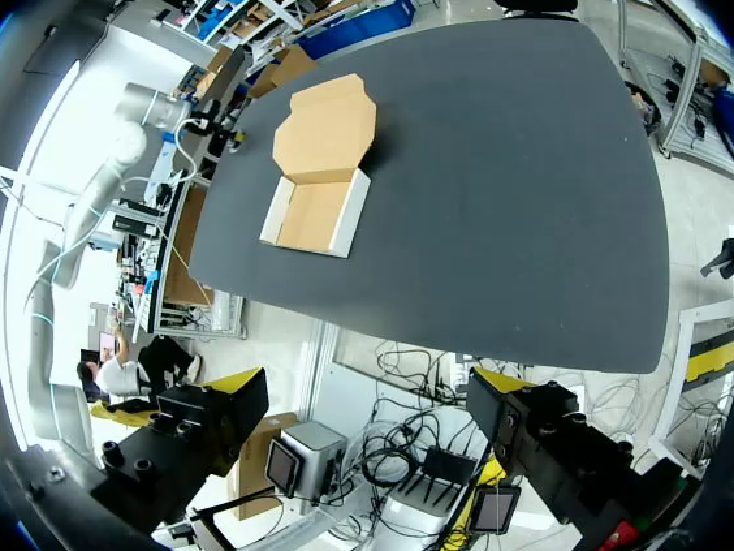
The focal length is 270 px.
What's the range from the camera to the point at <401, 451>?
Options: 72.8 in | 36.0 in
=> 36.0 in
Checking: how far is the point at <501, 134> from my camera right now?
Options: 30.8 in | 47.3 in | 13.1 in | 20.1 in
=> 13.1 in
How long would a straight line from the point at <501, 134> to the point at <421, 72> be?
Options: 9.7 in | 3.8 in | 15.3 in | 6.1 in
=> 9.7 in
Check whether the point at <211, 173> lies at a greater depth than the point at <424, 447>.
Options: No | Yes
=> Yes
